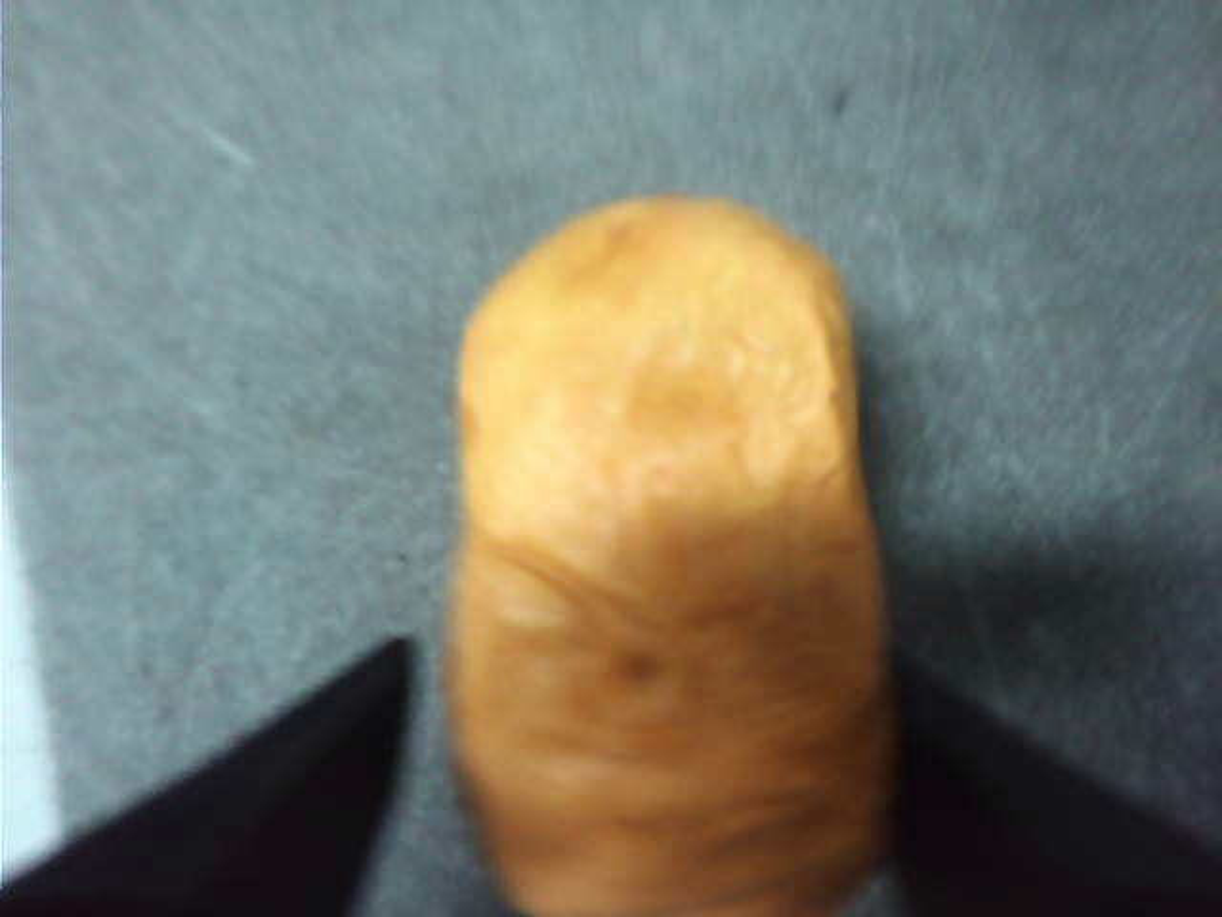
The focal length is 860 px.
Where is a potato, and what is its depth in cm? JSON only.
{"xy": [673, 702], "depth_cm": 8.7}
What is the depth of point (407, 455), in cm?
13.8
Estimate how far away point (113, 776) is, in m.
0.133
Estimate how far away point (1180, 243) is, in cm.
14.4
